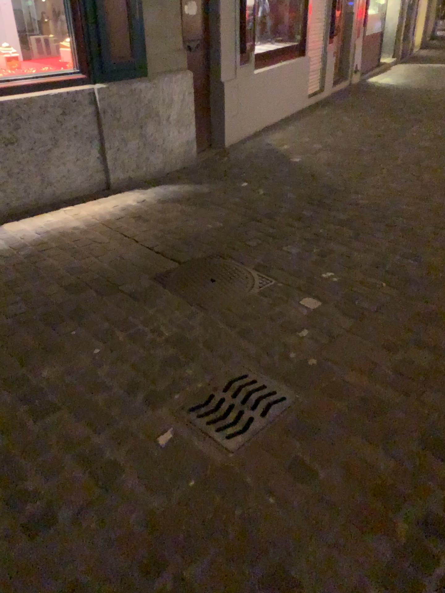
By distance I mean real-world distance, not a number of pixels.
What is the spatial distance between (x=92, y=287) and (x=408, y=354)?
1619 millimetres

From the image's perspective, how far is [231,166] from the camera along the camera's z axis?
180 inches

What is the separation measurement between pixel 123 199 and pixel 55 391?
2.24 m

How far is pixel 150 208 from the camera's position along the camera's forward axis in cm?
365

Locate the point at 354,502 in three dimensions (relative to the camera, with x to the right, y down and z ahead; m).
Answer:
(0.40, 0.64, 1.46)

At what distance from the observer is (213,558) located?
1303 millimetres

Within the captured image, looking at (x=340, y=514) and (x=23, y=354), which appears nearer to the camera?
(x=340, y=514)

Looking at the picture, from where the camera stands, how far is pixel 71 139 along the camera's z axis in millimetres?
3594

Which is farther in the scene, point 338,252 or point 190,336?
point 338,252

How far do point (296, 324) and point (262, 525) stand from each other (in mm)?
1110

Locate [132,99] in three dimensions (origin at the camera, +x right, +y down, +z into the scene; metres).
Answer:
(-0.71, -1.50, 3.83)

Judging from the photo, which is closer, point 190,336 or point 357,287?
point 190,336

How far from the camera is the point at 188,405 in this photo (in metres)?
1.85

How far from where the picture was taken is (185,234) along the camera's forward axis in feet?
10.7

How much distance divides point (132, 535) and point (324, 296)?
159 cm

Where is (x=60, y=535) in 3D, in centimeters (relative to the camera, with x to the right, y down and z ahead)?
(-45, 69, 136)

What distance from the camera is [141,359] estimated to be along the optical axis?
6.86 feet

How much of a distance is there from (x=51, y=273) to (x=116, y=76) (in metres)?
1.80

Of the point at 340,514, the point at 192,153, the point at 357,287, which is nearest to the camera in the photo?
the point at 340,514

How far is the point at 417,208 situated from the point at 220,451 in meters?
2.78

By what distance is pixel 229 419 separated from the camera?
1.79m

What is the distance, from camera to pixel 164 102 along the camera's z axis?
13.5ft

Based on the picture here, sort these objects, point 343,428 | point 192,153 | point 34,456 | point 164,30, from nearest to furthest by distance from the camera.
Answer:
point 34,456
point 343,428
point 164,30
point 192,153
